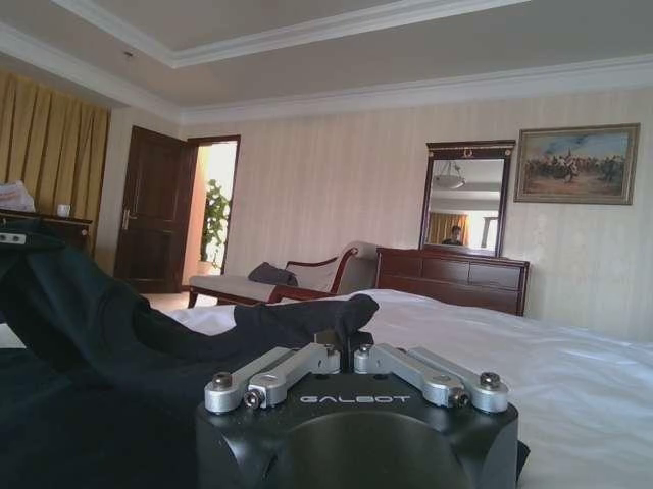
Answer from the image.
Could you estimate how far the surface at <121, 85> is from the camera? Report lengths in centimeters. In camera coordinates, the surface at <121, 85> has a depth of 456.5cm.
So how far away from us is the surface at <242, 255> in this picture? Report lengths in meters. Relative to the camera, the surface at <242, 255> sits at a depth of 4.738m.
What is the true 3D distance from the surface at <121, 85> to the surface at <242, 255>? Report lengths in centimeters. The distance from the surface at <121, 85> to the surface at <242, 255> is 240.1cm.
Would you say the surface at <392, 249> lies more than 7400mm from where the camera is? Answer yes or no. No
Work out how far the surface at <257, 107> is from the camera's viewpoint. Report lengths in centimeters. The estimated depth of the surface at <257, 107> from the camera is 476.1cm.
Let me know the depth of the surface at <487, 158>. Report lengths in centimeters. The camera sees the surface at <487, 158> at a depth of 340.9cm.
